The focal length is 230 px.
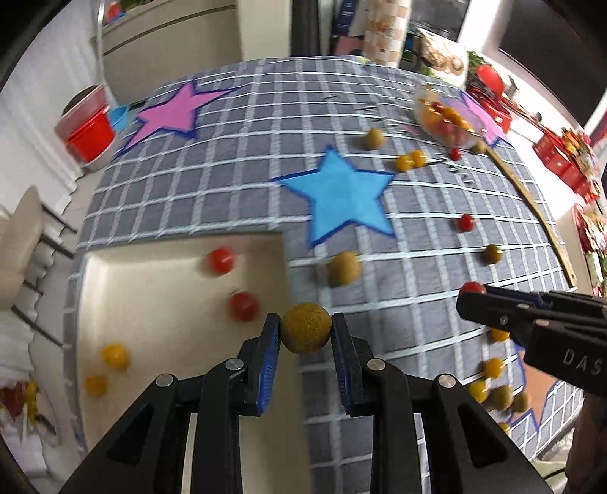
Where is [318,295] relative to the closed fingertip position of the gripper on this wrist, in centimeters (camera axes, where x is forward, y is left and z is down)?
(5.5, -1.0, -0.6)

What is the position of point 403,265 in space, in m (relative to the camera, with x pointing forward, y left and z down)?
(0.197, -0.088, 0.005)

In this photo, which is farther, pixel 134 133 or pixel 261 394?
pixel 134 133

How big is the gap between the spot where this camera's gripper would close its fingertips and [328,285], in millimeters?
62

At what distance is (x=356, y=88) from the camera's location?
32.3 cm

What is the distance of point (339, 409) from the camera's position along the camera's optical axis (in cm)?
15.0

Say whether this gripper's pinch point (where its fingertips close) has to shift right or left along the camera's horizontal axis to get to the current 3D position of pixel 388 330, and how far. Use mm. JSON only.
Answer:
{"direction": "right", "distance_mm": 67}

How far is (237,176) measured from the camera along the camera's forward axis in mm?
230

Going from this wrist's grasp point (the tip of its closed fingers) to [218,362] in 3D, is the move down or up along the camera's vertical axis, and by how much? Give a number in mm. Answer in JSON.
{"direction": "down", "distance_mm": 44}

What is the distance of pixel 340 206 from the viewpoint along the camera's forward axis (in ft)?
0.717

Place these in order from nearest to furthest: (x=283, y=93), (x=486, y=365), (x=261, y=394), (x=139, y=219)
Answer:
(x=261, y=394) → (x=486, y=365) → (x=139, y=219) → (x=283, y=93)

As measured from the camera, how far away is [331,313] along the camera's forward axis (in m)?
0.180

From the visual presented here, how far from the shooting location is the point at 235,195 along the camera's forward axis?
0.221 meters

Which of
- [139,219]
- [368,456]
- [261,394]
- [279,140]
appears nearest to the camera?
[261,394]

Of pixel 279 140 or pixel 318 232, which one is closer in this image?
pixel 318 232

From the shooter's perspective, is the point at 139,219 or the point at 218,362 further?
the point at 139,219

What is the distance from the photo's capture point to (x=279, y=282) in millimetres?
185

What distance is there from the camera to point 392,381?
0.067 metres

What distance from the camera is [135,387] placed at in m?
0.140

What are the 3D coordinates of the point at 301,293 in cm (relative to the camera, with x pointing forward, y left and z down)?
(18.5, 0.4, 2.7)

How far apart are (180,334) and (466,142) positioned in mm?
407

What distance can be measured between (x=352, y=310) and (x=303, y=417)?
0.306ft

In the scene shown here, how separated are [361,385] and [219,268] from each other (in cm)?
14.1

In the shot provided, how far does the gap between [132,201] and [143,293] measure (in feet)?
0.406

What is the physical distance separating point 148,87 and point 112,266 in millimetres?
1864

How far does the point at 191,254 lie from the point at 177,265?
1.8 centimetres

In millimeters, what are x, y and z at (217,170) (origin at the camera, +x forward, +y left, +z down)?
(234, 98, -99)
